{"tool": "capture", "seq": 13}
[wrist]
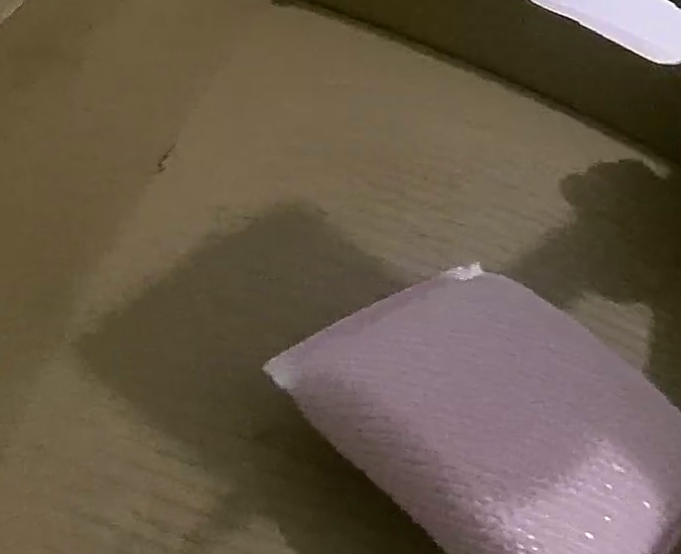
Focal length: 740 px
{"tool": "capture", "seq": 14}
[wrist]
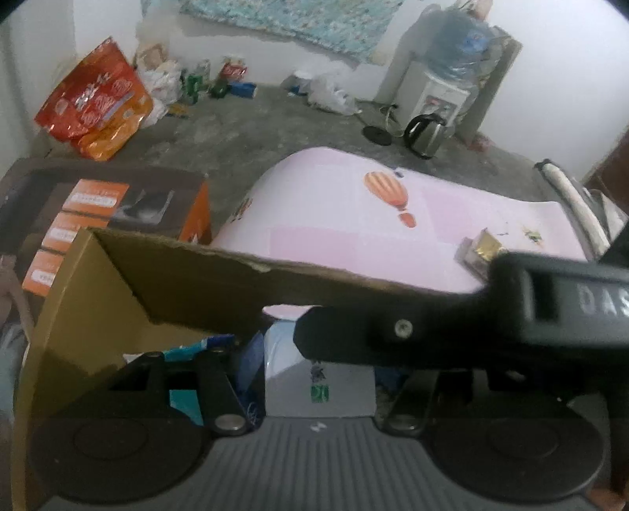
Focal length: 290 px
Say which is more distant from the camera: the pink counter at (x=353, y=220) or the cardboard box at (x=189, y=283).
the pink counter
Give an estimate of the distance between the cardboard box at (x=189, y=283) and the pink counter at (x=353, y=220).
205 mm
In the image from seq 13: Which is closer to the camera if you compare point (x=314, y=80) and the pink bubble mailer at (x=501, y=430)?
the pink bubble mailer at (x=501, y=430)
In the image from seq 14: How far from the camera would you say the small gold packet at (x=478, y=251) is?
303 mm
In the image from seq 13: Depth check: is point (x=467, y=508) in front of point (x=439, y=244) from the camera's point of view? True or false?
true
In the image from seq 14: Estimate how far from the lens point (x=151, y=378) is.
75 mm
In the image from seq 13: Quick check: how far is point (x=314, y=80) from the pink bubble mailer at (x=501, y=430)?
172 mm
